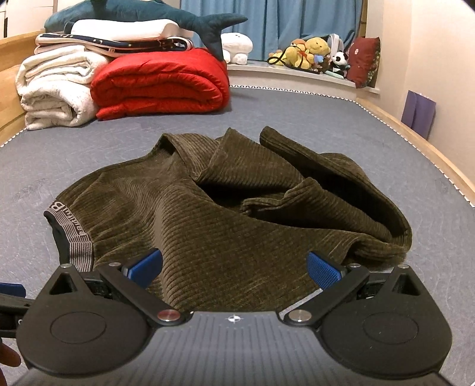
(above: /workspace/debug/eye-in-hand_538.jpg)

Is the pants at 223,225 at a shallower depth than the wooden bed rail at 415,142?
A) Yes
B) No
A)
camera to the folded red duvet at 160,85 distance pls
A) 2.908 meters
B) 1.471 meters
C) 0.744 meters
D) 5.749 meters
C)
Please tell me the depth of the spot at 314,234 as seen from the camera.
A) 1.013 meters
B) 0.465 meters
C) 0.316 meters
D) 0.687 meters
C)
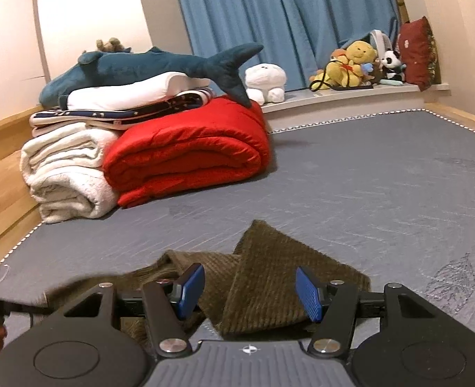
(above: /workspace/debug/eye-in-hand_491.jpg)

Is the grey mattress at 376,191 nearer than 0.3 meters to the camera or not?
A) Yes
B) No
B)
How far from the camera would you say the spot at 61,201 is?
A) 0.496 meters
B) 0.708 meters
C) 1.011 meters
C)
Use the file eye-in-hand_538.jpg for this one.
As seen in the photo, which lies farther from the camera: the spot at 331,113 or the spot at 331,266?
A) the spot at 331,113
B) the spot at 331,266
A)
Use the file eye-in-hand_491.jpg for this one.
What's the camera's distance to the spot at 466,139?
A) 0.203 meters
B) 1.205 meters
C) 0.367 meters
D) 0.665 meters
D)
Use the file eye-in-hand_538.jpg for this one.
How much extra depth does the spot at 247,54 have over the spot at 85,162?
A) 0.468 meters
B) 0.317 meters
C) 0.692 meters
C)
